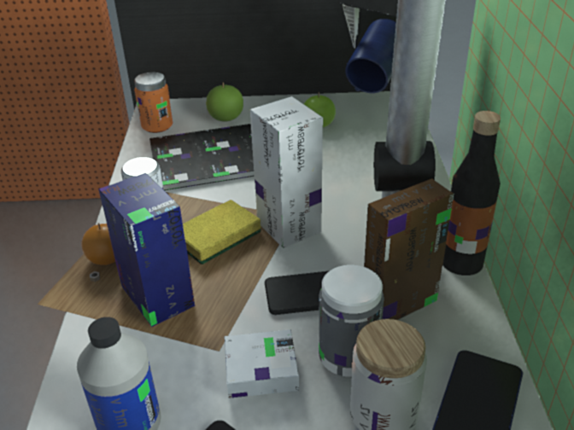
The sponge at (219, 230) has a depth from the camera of 95 cm.
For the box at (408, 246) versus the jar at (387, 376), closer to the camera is the jar.
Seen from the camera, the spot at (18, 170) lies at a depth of 212 cm.
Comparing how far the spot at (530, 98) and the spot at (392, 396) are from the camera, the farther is the spot at (530, 98).
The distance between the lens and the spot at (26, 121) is 201 cm.
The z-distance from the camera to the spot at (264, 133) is 88 cm.
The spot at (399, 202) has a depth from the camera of 75 cm.
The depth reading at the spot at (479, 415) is 71 cm.
